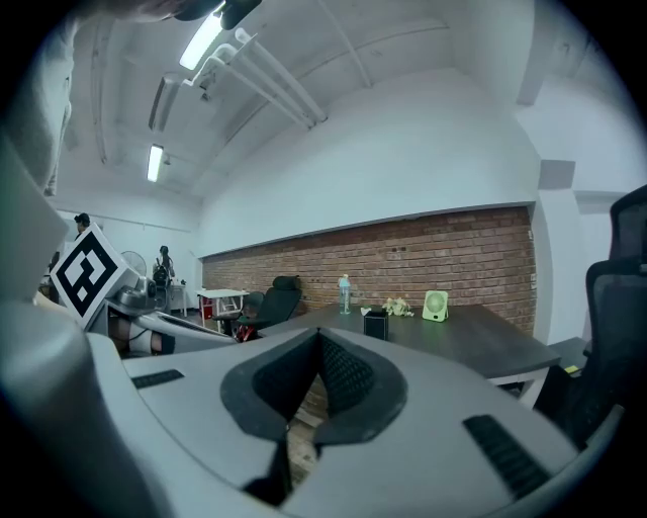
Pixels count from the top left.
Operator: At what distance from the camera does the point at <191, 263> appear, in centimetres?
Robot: 340.6 cm
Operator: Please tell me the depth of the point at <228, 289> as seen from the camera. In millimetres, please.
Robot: 2349 mm
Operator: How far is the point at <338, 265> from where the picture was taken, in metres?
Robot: 1.414 m
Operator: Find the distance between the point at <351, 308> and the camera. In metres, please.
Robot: 1.172 m
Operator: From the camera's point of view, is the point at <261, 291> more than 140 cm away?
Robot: Yes
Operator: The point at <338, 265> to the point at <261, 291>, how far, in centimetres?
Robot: 122.6 cm
